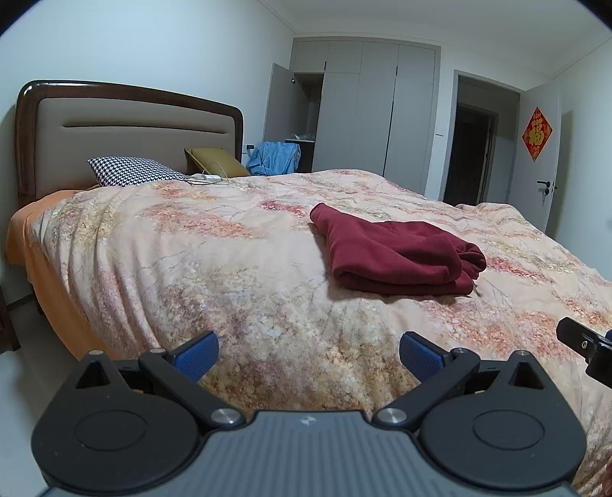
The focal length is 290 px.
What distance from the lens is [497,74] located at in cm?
211.6

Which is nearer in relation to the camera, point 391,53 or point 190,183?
point 190,183

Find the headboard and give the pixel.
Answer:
(126, 126)

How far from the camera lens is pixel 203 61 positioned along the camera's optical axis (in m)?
1.768

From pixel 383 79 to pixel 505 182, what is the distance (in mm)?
2376

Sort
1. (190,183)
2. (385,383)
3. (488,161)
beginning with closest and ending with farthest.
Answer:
(385,383), (190,183), (488,161)

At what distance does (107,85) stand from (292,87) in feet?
8.511

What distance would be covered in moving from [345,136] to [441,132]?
3.598 ft

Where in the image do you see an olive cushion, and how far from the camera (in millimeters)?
(214, 163), 1699 millimeters

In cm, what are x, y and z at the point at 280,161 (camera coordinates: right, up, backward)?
(-30.3, 105.6, -277.8)

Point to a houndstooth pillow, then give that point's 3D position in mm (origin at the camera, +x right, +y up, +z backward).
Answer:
[134,177], at (-722, 359, -963)

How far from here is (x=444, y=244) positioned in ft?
1.159

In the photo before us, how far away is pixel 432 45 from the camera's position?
2.286 meters

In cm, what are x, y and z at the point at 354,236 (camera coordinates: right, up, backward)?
(5.7, 3.7, -36.9)

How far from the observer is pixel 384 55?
8.282 feet

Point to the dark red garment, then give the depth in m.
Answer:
(398,254), 0.365 m

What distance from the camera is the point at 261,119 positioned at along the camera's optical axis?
2.772 metres

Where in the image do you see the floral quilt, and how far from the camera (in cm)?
(214, 268), 35.9 cm

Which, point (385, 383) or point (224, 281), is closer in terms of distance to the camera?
point (385, 383)

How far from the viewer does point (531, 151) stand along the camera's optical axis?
2022 millimetres

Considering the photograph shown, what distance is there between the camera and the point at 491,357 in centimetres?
24.1

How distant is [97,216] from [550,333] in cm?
83.5
